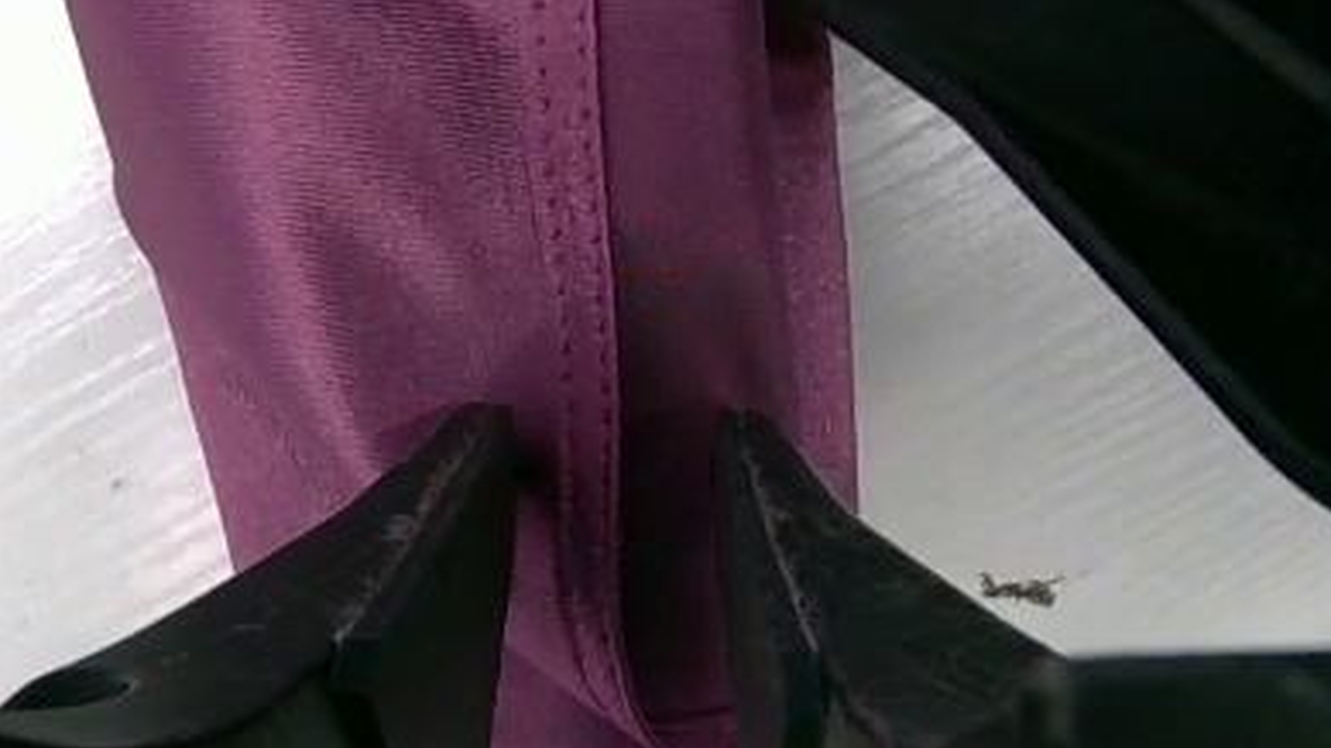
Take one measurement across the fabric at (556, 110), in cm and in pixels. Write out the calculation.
Physical span ≈ 8.5 cm
Edges: (118, 171), (828, 73)
Apparent span = √((828 − 118)² + (171 − 73)²) = 717 px
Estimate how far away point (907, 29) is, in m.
0.12
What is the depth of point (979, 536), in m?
0.19
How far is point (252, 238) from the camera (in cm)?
15.3
